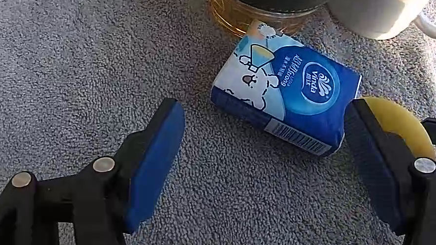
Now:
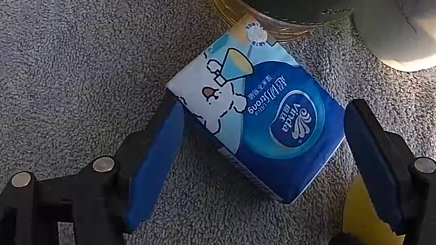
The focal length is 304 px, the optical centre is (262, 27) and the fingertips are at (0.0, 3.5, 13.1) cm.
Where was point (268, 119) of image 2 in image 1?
[298, 86]
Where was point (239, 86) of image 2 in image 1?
[268, 69]
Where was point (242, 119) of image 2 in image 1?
[279, 92]
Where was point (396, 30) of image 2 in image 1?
[366, 4]
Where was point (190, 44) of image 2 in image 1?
[214, 59]
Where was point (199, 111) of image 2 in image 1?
[245, 95]
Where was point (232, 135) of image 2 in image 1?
[277, 106]
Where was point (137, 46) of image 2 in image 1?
[171, 71]
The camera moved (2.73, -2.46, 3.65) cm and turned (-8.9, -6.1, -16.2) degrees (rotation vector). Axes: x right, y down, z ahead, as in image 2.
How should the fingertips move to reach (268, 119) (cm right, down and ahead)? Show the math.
Same point in image 1: (298, 86)
Lens distortion: small
Without the rotation = (298, 86) rotated by (8.9, 6.1, 16.2) degrees = (319, 51)
Disparity in y = 51 - 119 = -68 px
Pixels from centre = 51 - 27 = 24 px
Depth = (focal length * move down - pixels from centre * move ahead) / disparity = (304 * (-2.46) - 24 * 3.65) / (-68) = (-747.84 - 87.6) / (-68) = -835.44 / (-68) = 12.3 cm
Right of the camera = (x - centre x) * depth / focal length = (268 - 262) * 12.3 / 304 = 0.2 cm
Down from the camera = (y - centre y) * depth / focal length = (119 - 27) * 12.3 / 304 = 3.7 cm
From the fingertips = (right, down, depth) - fingertips = (0.2, 3.7, 12.3) - (0.0, 3.5, 13.1) = (0.2, 0.2, -0.8) cm
If I closed now, would that point be between the fingertips? yes
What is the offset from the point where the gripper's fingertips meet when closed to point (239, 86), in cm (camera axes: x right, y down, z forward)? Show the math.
Same point in image 1: (268, 69)
Lens distortion: small
Without the rotation = (268, 69) rotated by (8.9, 6.1, 16.2) degrees = (295, 27)
Disparity in y = 27 - 86 = -59 px
Pixels from centre = 27 - 27 = 0 px
Depth = (focal length * move down - pixels from centre * move ahead) / disparity = (304 * (-2.46) - 0 * 3.65) / (-59) = (-747.84 - 0) / (-59) = -747.84 / (-59) = 12.7 cm
Right of the camera = (x - centre x) * depth / focal length = (239 - 262) * 12.7 / 304 = -1.0 cm
Down from the camera = (y - centre y) * depth / focal length = (86 - 27) * 12.7 / 304 = 2.5 cm
From the fingertips = (right, down, depth) - fingertips = (-1.0, 2.5, 12.7) - (0.0, 3.5, 13.1) = (-1.0, -1.0, -0.4) cm
If I closed now, would that point be between the fingertips? maybe
